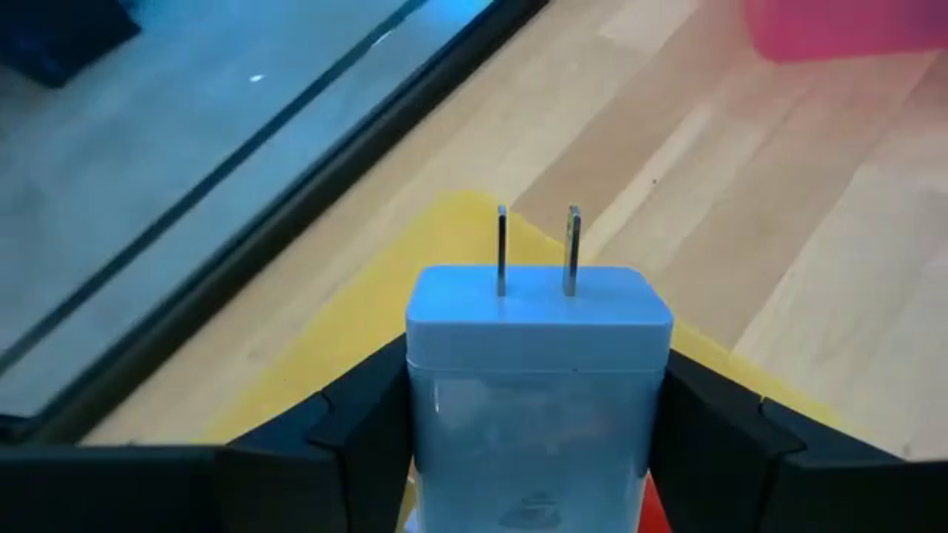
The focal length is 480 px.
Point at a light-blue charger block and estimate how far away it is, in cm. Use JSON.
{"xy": [536, 320], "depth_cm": 7.8}
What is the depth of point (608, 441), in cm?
8.4
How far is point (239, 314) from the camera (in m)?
0.289
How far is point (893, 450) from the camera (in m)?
0.196
